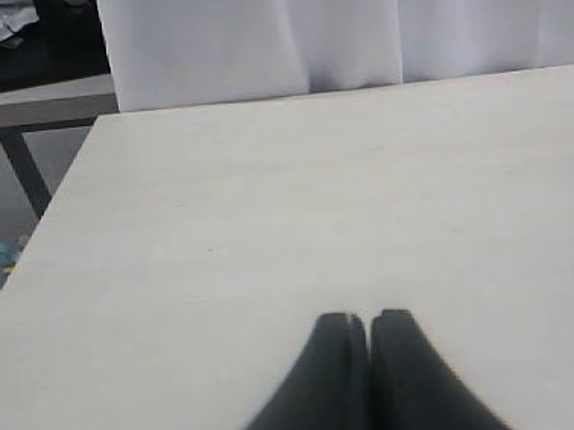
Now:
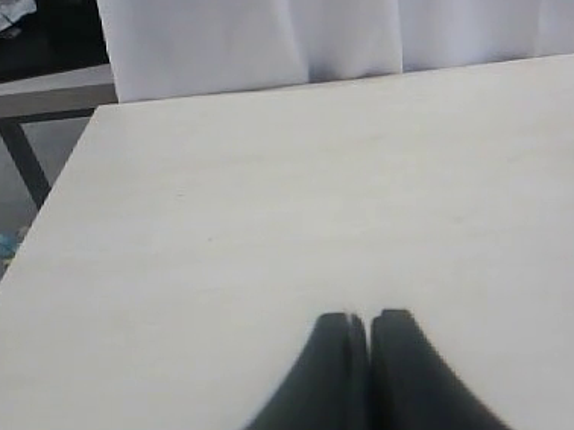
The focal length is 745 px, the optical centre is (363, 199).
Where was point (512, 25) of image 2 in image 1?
[512, 36]
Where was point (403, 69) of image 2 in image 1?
[403, 79]
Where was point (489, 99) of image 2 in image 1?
[489, 110]
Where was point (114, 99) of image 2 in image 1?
[115, 108]
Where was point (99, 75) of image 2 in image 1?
[100, 84]
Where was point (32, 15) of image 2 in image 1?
[34, 25]
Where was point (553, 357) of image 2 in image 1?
[552, 369]
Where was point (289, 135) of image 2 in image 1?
[289, 146]
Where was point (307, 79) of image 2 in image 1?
[307, 89]
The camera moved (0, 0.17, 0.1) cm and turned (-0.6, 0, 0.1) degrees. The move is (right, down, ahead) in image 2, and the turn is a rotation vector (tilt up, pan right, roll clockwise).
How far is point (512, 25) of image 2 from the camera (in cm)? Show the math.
Match in image 1: (512, 36)
Lens distortion: small
Corrected for the turn = (512, 36) rotated by (0.6, 0, -0.1) degrees = (512, 28)
Shift in y = 28 - 25 = 3 px, too small to triangulate
Estimated depth ≈ 67.4 cm
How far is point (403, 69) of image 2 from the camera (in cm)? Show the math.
Match in image 1: (403, 79)
Lens distortion: small
Corrected for the turn = (403, 79) rotated by (0.6, 0, -0.1) degrees = (403, 71)
Shift in y = 71 - 69 = 2 px, too small to triangulate
Estimated depth ≈ 69.0 cm
